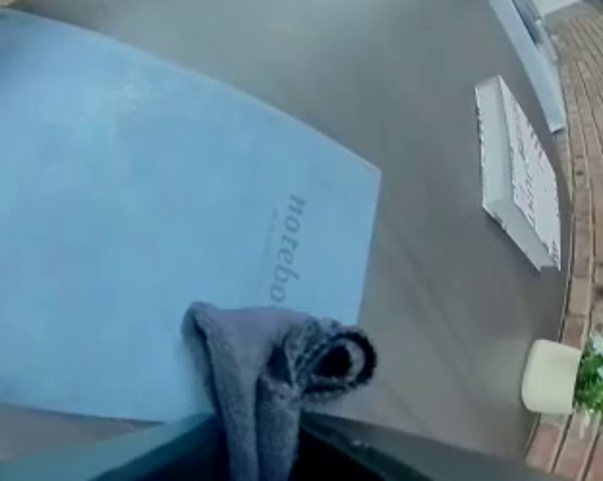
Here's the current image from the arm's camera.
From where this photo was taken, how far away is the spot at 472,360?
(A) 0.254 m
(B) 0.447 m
A
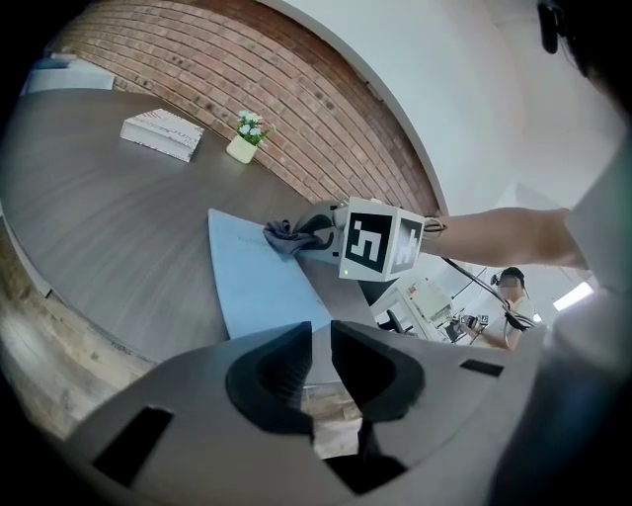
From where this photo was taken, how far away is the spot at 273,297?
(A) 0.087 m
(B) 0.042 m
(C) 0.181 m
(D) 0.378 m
C
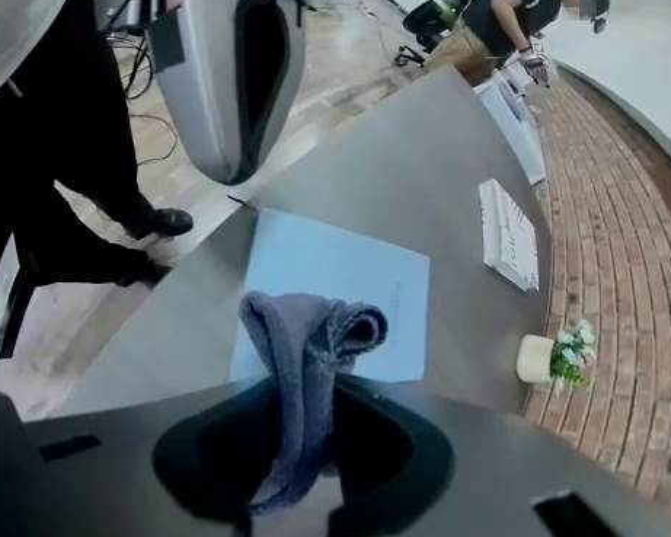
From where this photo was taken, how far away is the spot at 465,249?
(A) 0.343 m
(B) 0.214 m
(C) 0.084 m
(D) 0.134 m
A
